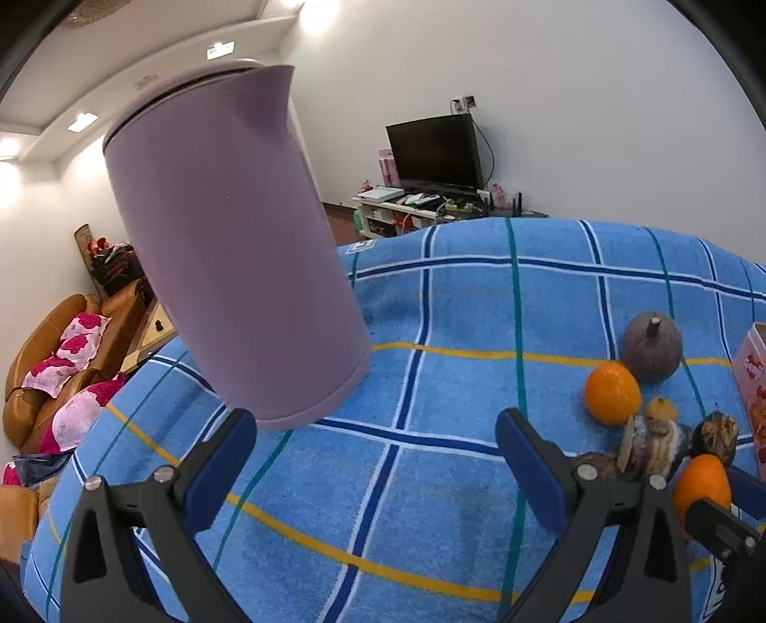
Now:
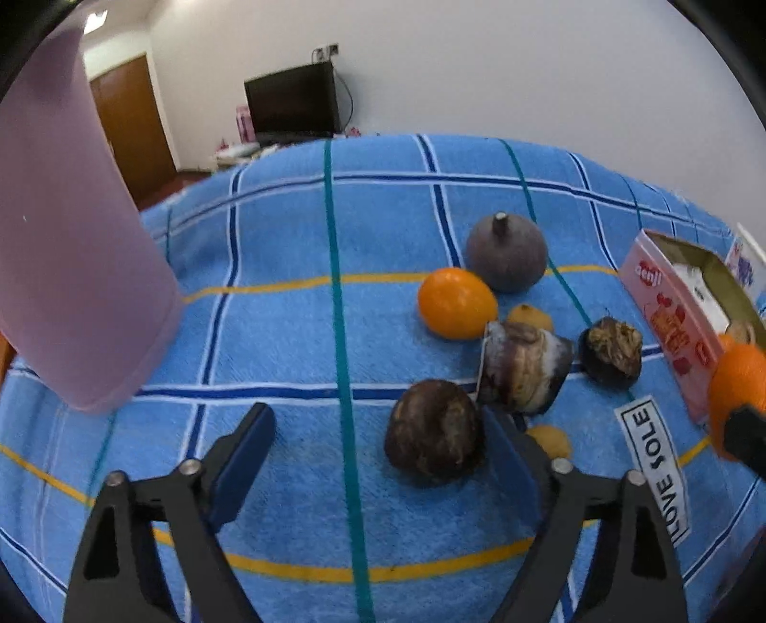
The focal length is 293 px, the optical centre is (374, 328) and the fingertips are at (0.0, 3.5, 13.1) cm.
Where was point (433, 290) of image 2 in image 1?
[599, 381]
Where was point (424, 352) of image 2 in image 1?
[584, 428]
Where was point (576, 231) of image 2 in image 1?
[703, 324]
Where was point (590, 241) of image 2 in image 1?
[713, 333]
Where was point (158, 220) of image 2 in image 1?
[343, 263]
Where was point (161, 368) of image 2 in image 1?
[347, 404]
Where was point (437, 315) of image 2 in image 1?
[598, 401]
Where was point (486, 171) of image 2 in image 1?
[639, 265]
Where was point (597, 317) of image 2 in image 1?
[710, 409]
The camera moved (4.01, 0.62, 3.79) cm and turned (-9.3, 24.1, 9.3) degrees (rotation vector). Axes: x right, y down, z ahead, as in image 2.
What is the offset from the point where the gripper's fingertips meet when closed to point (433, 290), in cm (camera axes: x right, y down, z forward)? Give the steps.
In image 1: (599, 381)
Lens distortion: too large to triangulate
Estimated depth: about 13.8 cm
Right of the camera = (x - centre x) * depth / focal length = (433 - 374) * 13.8 / 293 = 2.8 cm
Down from the camera = (y - centre y) * depth / focal length = (290 - 328) * 13.8 / 293 = -1.8 cm
Offset = (right, down, depth) - fingertips = (2.8, -1.8, 13.8) - (0.0, 3.5, 13.1) = (2.8, -5.3, 0.7) cm
Would the fingertips close on that exact spot? no
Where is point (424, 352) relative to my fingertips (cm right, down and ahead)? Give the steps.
In image 1: (584, 428)
Lens distortion: too large to triangulate
Estimated depth: about 14.6 cm
Right of the camera = (x - centre x) * depth / focal length = (424 - 374) * 14.6 / 293 = 2.5 cm
Down from the camera = (y - centre y) * depth / focal length = (352 - 328) * 14.6 / 293 = 1.2 cm
Offset = (right, down, depth) - fingertips = (2.5, 1.2, 14.6) - (0.0, 3.5, 13.1) = (2.5, -2.3, 1.5) cm
Would the fingertips close on that exact spot? no
